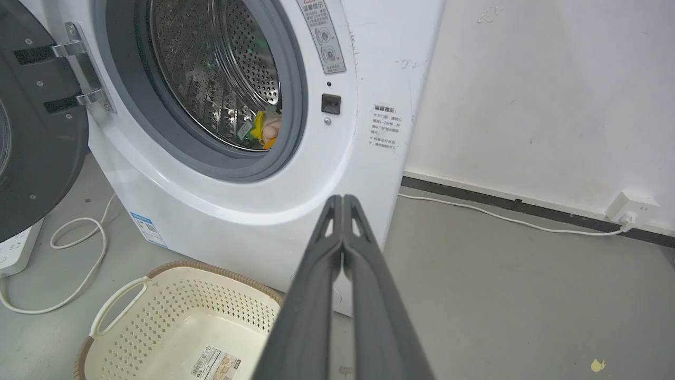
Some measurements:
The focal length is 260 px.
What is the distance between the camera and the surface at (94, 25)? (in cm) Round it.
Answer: 35
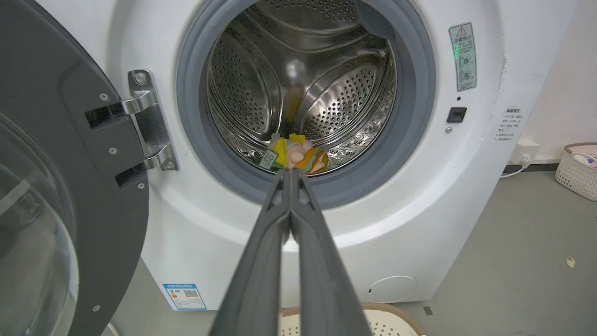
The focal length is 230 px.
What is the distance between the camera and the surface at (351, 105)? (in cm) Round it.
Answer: 66
